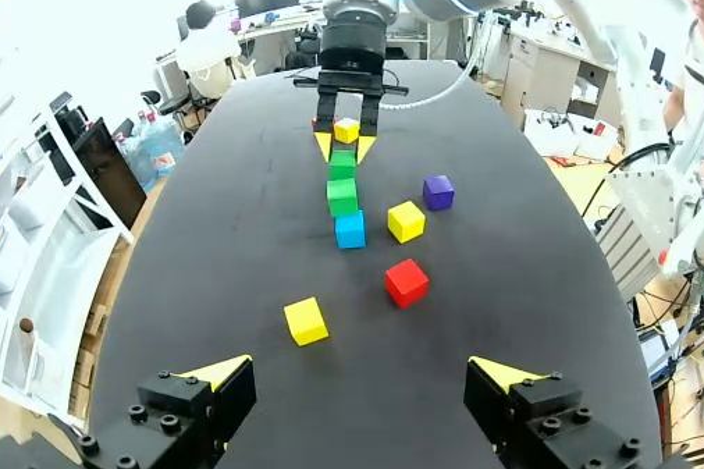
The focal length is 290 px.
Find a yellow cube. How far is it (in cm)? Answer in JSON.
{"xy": [305, 322], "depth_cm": 25.0}
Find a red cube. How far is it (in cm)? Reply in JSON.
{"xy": [406, 283], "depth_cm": 26.8}
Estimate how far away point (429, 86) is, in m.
0.60
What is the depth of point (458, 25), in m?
2.10
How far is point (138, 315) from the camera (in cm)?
28.9
